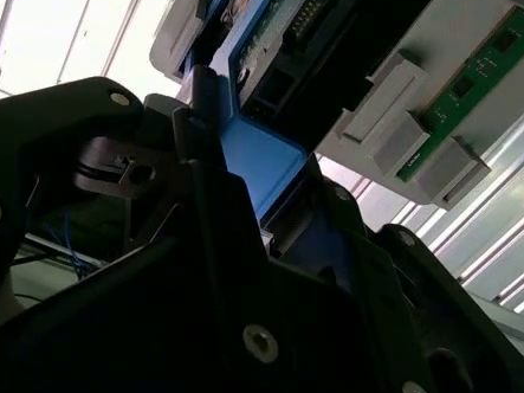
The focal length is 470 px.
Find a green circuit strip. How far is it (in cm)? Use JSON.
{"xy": [523, 29], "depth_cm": 23.1}
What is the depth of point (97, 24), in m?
0.26
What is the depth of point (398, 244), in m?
0.12
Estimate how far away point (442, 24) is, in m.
0.24
